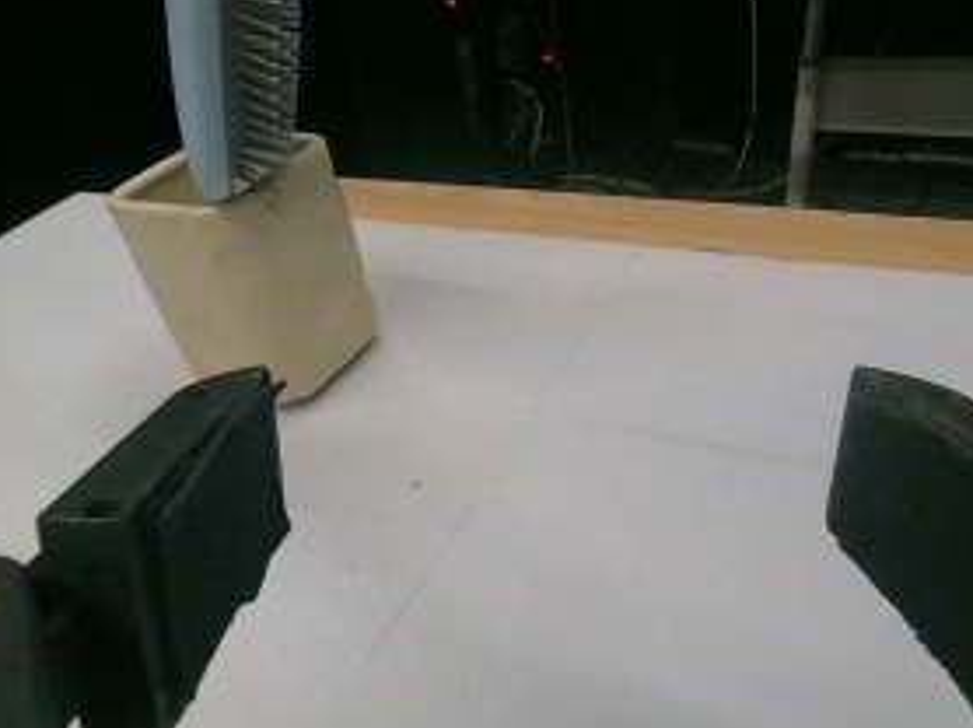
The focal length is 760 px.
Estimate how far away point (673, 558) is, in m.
0.27
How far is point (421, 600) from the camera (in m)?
0.27
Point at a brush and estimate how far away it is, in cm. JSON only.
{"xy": [232, 8], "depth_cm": 25.1}
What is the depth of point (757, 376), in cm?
33.3
